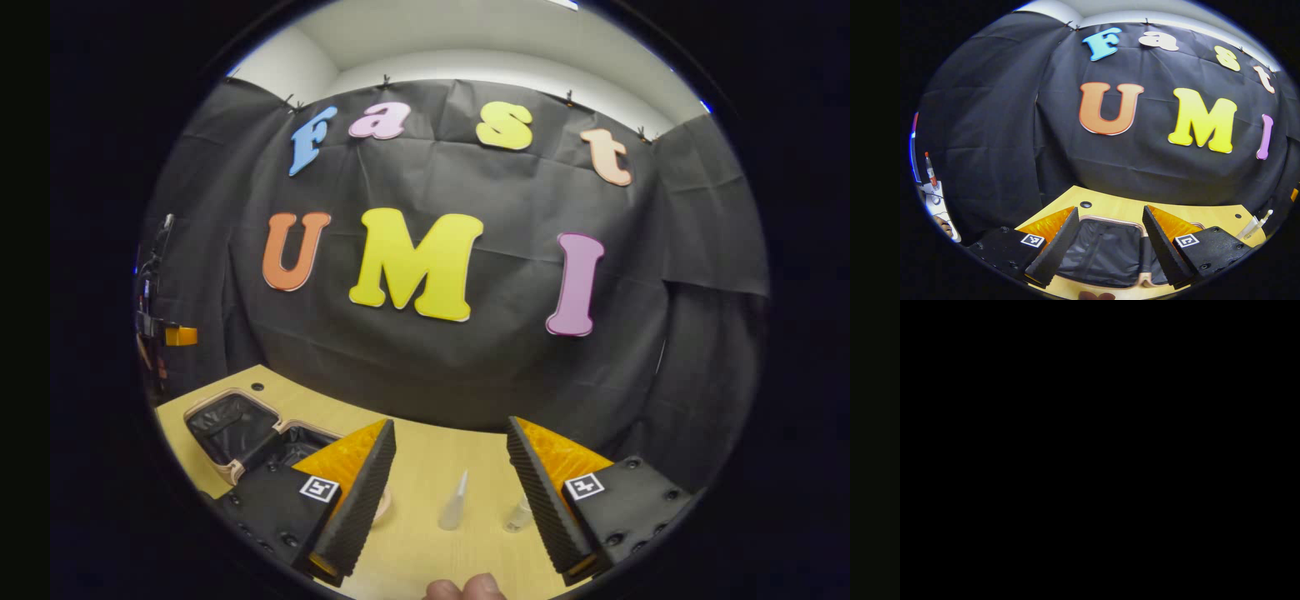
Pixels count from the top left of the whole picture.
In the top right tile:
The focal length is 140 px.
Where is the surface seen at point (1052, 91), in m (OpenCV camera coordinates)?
(-0.262, -0.353, 0.614)

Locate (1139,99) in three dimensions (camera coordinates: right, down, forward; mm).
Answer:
(165, -243, 509)

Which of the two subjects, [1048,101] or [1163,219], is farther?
[1048,101]

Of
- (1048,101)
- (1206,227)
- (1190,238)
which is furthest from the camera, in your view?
(1048,101)

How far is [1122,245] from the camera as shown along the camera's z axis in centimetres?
24.9

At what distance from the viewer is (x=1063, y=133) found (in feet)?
2.09

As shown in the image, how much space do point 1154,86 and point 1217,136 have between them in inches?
14.91

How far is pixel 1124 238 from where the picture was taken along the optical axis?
0.905 feet

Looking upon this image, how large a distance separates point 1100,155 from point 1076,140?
0.14 metres

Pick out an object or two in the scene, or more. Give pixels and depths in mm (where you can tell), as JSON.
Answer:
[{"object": "wooden table", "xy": [1115, 208], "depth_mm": 487}, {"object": "suitcase", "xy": [1107, 254]}, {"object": "red-capped bottle", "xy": [930, 171]}]

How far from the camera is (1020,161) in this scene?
60.7 centimetres

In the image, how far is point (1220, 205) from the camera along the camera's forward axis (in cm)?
43.3

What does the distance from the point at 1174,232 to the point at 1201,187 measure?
0.57 meters

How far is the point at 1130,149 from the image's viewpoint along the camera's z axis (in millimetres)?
545

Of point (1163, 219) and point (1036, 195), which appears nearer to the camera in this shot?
point (1163, 219)

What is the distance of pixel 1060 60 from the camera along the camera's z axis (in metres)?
0.58

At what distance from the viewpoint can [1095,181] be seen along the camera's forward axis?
62.6 cm

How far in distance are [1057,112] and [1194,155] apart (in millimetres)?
681
